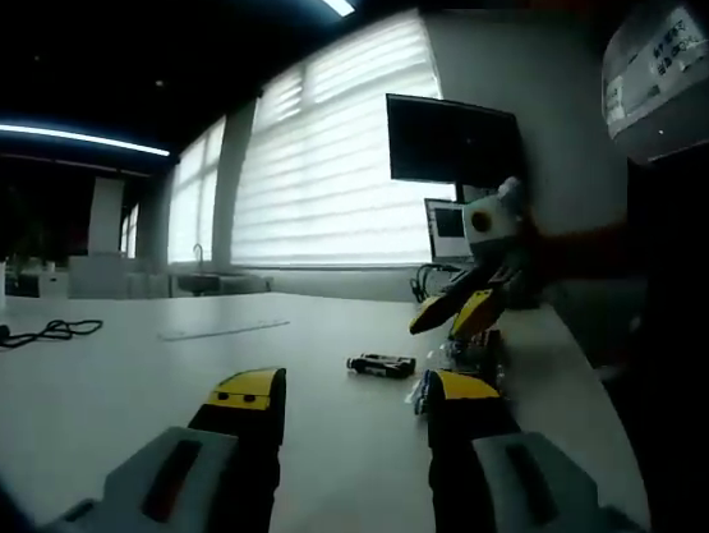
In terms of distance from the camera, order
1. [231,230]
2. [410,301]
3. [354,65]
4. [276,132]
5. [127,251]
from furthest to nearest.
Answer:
1. [127,251]
2. [231,230]
3. [276,132]
4. [354,65]
5. [410,301]

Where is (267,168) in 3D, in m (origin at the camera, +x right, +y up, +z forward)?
(-0.720, 0.813, 2.067)

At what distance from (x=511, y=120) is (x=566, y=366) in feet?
3.60

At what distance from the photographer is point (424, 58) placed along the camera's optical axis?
1.27 metres

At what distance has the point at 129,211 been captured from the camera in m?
4.13

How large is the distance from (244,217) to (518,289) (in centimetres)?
231.0

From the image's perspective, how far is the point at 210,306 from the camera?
0.78 meters

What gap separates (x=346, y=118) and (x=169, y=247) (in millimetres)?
3413

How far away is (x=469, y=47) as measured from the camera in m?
1.06

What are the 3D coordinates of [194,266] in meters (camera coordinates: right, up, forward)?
(-1.874, -0.017, 2.799)

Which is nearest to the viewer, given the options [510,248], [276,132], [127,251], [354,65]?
[510,248]

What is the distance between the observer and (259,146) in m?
2.16

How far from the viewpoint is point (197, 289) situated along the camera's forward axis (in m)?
1.72

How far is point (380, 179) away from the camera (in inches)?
57.48

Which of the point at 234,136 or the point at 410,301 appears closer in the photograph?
the point at 410,301

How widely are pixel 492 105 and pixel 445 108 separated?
1.228 feet

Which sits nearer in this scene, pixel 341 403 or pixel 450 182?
pixel 341 403

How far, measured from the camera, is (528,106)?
0.92m

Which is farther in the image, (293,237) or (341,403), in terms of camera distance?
(293,237)

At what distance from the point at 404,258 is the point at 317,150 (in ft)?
3.25

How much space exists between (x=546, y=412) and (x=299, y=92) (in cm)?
244.4

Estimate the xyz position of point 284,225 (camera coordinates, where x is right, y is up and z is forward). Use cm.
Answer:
(-50.6, 29.3, 189.5)

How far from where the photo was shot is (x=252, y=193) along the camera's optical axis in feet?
7.08
